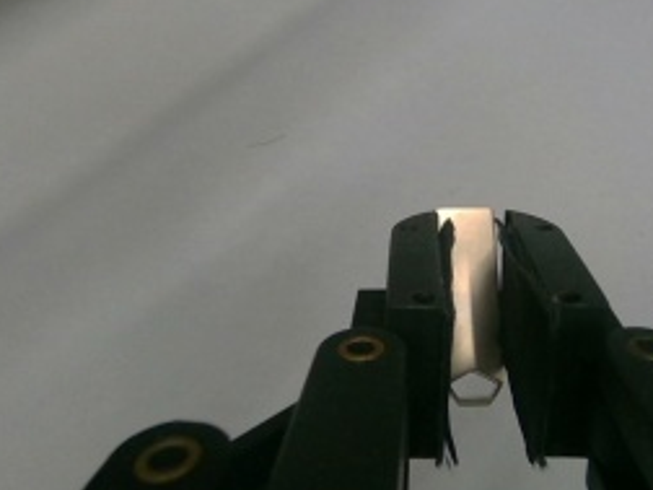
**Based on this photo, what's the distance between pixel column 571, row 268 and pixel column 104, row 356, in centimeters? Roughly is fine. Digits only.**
13

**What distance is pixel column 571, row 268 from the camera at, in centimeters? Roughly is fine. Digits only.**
8

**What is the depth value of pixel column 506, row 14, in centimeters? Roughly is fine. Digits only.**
20

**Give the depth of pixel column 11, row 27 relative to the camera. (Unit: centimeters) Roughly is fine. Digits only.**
20

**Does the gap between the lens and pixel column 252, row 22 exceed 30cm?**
no

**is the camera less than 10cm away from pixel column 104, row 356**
no

